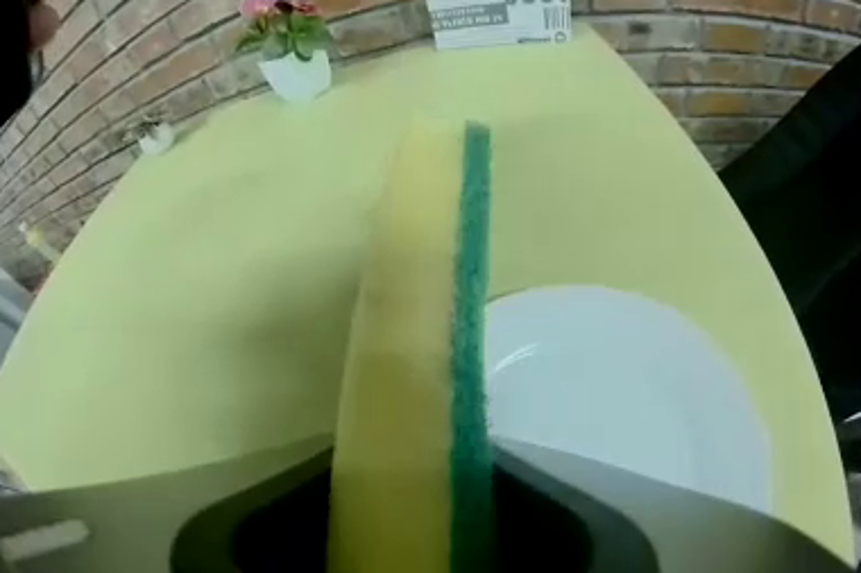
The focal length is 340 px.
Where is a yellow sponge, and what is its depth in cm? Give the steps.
Position in the image: (404, 358)
Edge pixels: (340, 402), (484, 417)
Size in pixels = sqrt((484 - 340)^2 + (417 - 402)^2) = 145 px
Physical size ≈ 4.1 cm
Depth = focal length * physical size / size in pixels = 340 * 4.1 / 145 = 9.6 cm
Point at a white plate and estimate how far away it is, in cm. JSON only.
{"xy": [640, 381], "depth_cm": 12.6}
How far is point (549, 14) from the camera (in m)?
0.33
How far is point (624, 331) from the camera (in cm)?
13.6
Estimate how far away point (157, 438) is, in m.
0.17
